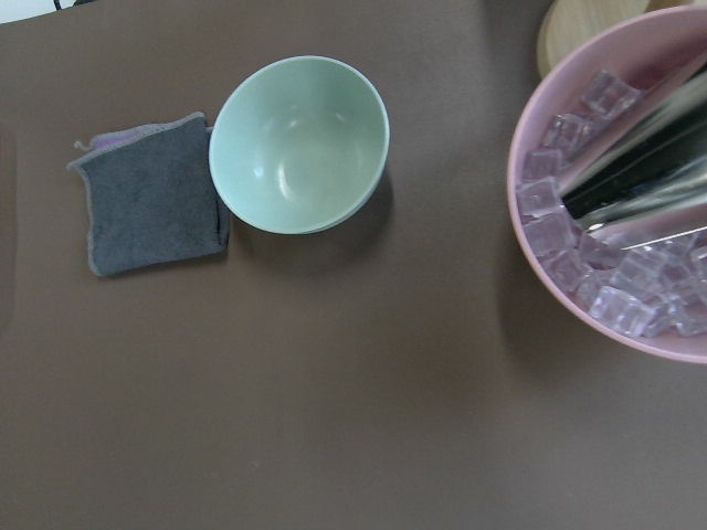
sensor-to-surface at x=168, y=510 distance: 15.5 in
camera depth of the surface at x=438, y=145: 15.5 in
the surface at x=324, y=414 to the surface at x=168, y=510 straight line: 5.7 in
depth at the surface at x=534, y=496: 13.5 in
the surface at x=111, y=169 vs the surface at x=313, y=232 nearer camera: The surface at x=313, y=232
